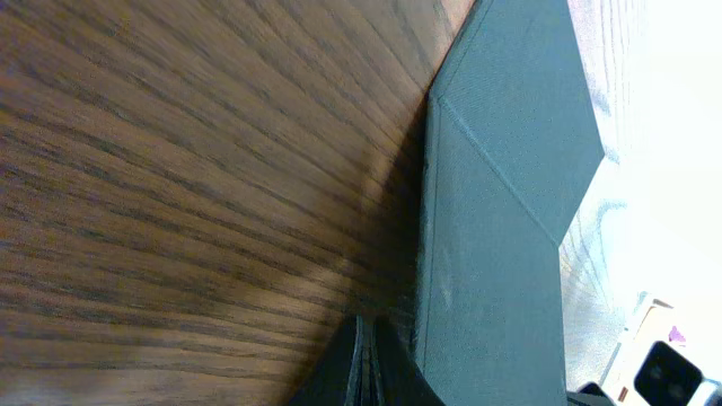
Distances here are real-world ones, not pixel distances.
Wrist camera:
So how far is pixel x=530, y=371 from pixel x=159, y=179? 8.1 inches.
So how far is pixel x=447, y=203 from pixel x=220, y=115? 3.3 inches.
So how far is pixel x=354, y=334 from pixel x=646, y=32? 11.4 inches.
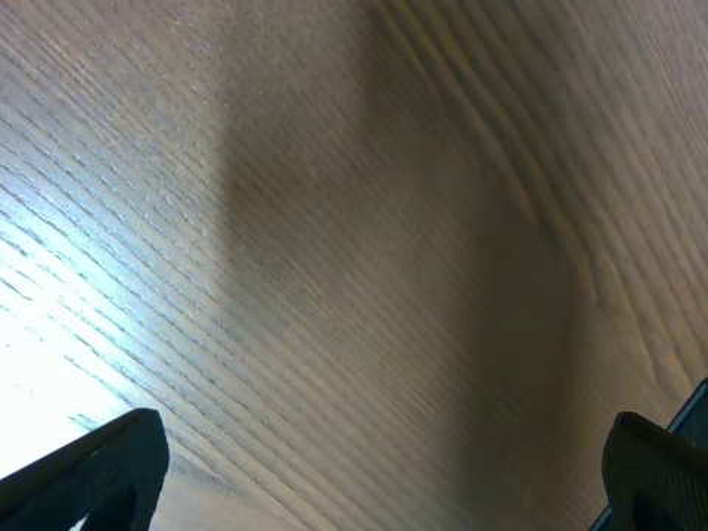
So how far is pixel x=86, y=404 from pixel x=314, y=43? 6.4 inches.
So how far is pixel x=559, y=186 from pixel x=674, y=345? 5.3 inches.
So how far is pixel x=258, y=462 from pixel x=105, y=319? 3.5 inches.
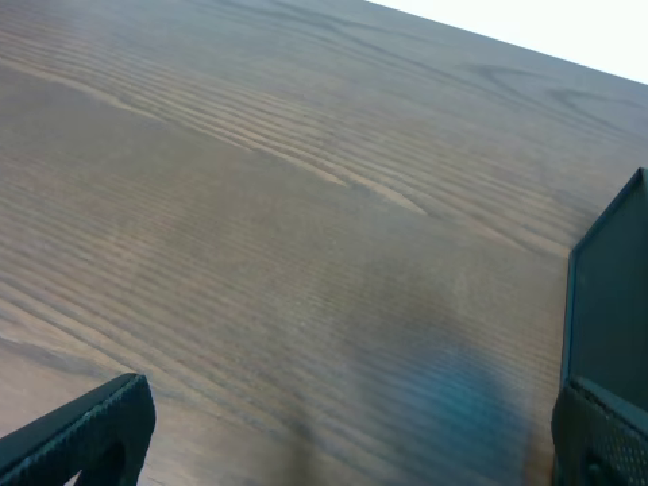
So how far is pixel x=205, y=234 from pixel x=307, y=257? 2.6 inches.
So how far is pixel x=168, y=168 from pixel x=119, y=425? 10.4 inches.
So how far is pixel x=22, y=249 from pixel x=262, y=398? 6.7 inches.
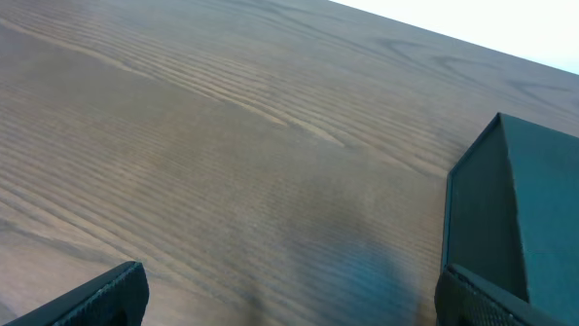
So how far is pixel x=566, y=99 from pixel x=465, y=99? 6.8 inches.
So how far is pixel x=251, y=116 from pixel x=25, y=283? 8.8 inches.
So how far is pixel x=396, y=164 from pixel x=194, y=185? 7.6 inches.
